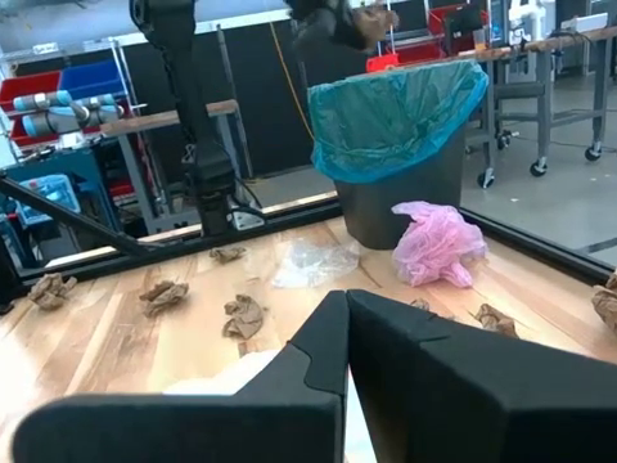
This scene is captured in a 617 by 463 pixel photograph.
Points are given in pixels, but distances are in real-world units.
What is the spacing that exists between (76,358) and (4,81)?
16.155 ft

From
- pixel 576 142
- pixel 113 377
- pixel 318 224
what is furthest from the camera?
pixel 576 142

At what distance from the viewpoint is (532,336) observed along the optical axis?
1.221 ft

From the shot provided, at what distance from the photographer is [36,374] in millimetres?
461

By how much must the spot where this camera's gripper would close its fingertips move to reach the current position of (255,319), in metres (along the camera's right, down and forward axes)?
(-0.071, 0.082, 0.368)

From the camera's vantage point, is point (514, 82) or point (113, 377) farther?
point (514, 82)

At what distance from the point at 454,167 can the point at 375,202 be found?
11.8 cm

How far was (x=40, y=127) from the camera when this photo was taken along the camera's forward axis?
2365 mm

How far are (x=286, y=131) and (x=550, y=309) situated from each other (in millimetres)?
4891

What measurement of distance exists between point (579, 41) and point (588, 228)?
168.5cm

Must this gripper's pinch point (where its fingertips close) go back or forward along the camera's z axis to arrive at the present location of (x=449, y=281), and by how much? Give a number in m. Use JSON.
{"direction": "forward", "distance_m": 0.375}

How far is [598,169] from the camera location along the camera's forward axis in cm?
320.4

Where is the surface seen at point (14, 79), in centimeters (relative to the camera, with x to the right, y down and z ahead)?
(-302.5, -156.9, 421.3)

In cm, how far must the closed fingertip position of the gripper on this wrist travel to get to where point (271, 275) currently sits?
49.0

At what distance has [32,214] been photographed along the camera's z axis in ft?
7.827

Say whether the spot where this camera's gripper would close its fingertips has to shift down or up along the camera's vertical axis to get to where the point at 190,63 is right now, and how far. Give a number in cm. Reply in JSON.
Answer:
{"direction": "up", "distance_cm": 28.3}

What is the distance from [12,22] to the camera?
4.318m

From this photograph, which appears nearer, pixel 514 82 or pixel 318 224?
pixel 318 224

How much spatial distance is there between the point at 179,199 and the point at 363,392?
3.402 metres

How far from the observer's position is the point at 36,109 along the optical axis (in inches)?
92.09

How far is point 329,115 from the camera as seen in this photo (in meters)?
0.525

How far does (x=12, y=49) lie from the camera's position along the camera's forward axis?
14.354 feet

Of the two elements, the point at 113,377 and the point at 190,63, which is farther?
the point at 190,63

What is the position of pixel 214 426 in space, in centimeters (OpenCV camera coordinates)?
(-0.8, 1.7, 3.5)

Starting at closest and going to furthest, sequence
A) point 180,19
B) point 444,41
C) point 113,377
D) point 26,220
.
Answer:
point 113,377, point 180,19, point 26,220, point 444,41

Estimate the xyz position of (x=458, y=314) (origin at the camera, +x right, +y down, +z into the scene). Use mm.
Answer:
(152, 84, 423)

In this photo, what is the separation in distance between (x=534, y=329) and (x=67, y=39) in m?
5.474
